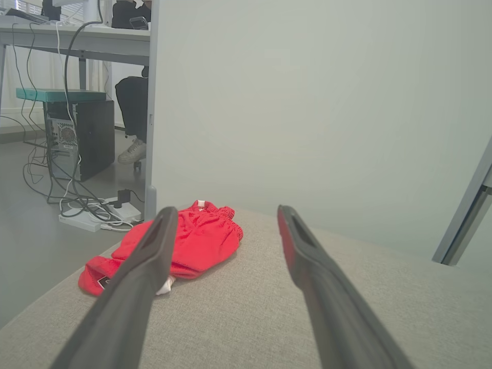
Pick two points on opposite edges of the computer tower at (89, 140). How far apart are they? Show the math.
Physical size ≈ 42.0 cm
Edges: (47, 142), (113, 139)
Apparent size = √((113 - 47)² + (142 - 139)²) = 66 px
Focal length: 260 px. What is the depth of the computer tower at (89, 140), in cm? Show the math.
Depth = focal length × physical size / apparent size = 260 × 42.0 / 66 = 165.5 cm
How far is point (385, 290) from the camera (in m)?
0.359
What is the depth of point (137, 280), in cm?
7.3
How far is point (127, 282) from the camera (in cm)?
7.1
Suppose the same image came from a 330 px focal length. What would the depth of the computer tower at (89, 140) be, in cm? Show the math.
Depth = focal length × physical size / apparent size = 330 × 42.0 / 66 = 210.0 cm
